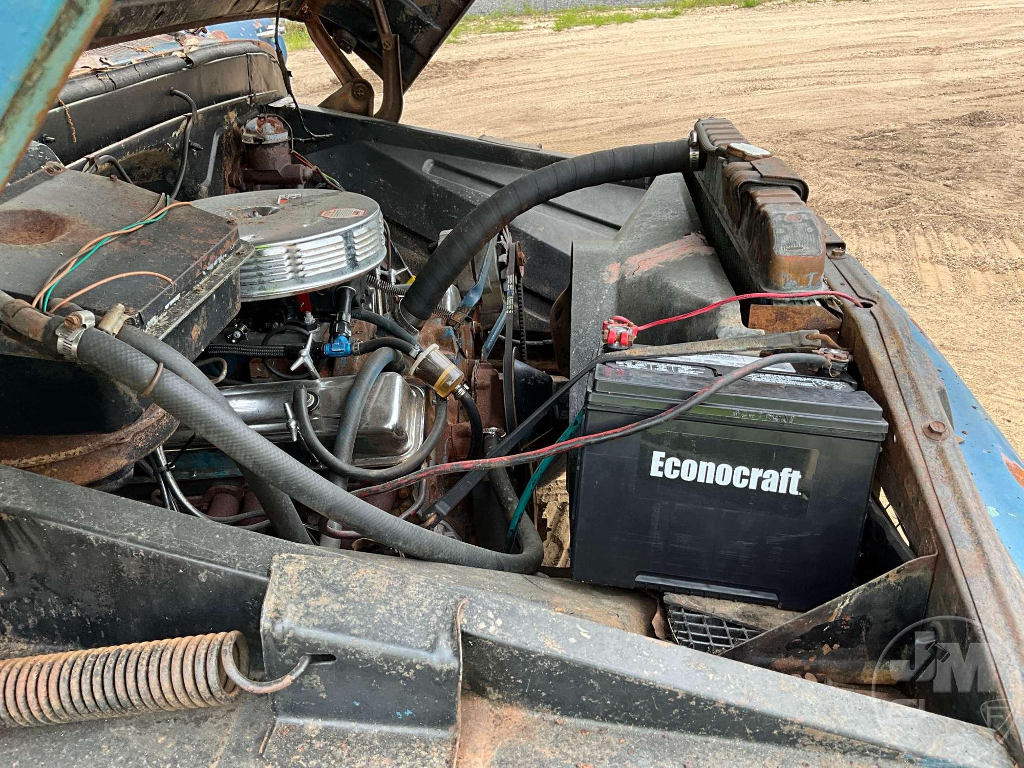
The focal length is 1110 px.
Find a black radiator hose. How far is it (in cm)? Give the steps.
Pixel: (282, 464)
Endpoints: (0, 296), (532, 570)
Size in the image = √((532 − 0)² + (570 − 296)²) = 598 px
Physical size ≈ 47.9 cm
Depth = focal length × physical size ÷ size in the image = 1110 × 47.9 ÷ 598 = 88.9 cm
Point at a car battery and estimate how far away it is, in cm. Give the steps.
Pixel: (724, 480)
Endpoints: (573, 483), (868, 480)
Size in the image = √((868 − 573)² + (483 − 480)²) = 295 px
Physical size ≈ 26.5 cm
Depth = focal length × physical size ÷ size in the image = 1110 × 26.5 ÷ 295 = 99.7 cm
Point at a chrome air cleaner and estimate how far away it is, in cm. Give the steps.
Pixel: (303, 238)
Endpoints: (192, 204), (385, 240)
Size in the image = √((385 − 192)² + (240 − 204)²) = 196 px
Physical size ≈ 21.6 cm
Depth = focal length × physical size ÷ size in the image = 1110 × 21.6 ÷ 196 = 122.3 cm
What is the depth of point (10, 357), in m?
0.878
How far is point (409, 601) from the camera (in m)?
0.829
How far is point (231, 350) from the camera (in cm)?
120.4
